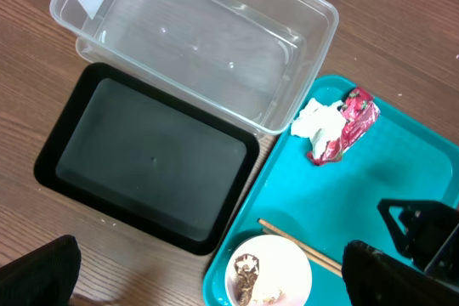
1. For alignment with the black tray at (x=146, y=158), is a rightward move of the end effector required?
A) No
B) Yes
A) No
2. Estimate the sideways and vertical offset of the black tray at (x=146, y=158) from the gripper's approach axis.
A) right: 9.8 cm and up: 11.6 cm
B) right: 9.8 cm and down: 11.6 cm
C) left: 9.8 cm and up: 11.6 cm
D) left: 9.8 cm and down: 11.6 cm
D) left: 9.8 cm and down: 11.6 cm
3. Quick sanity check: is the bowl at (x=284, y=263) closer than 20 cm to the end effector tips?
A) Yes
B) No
B) No
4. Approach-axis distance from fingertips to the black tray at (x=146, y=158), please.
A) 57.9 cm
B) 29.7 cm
B) 29.7 cm
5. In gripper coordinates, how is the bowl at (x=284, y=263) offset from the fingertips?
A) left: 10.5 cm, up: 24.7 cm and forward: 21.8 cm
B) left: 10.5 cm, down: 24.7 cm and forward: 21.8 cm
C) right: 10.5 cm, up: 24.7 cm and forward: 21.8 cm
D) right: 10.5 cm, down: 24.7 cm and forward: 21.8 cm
D) right: 10.5 cm, down: 24.7 cm and forward: 21.8 cm
